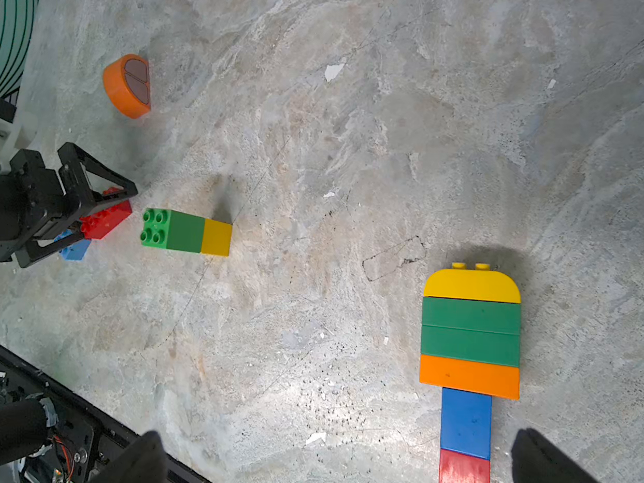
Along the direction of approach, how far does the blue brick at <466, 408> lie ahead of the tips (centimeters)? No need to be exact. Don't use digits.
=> eleven centimetres
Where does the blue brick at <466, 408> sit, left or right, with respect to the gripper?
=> right
